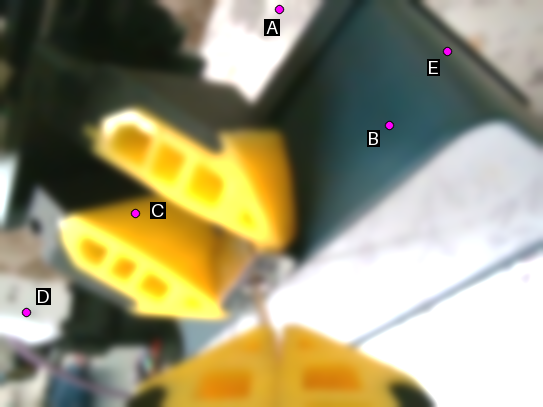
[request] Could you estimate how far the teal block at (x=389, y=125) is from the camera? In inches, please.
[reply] 3.8
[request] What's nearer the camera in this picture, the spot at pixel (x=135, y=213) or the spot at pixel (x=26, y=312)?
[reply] spot at pixel (x=135, y=213)
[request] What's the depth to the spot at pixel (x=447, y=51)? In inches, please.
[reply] 3.7
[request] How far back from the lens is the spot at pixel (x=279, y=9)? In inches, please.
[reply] 17.0
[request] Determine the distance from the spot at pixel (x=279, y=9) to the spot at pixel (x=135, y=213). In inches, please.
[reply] 15.3
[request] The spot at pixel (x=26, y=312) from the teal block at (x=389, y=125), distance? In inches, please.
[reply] 17.8
